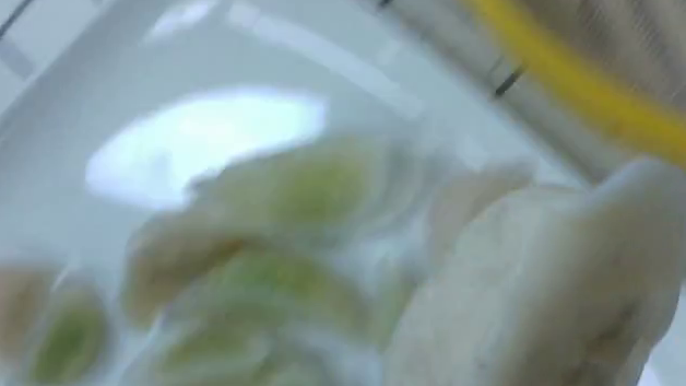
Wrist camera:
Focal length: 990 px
As the crow flies, the surface at (202, 372) to the whitish dumpling at (520, 367) is 21 centimetres.
The direct distance between the surface at (192, 37) and the surface at (231, 248) works out to 7 centimetres.
The real-world distance between the surface at (269, 118) and the surface at (331, 124) is approximately 2 centimetres.
Along the camera's viewing axis, the surface at (144, 237) is 31 centimetres out.
From the surface at (265, 78) to the surface at (144, 237) it is 6 centimetres.
The camera sees the whitish dumpling at (520, 367) at a depth of 11 centimetres.
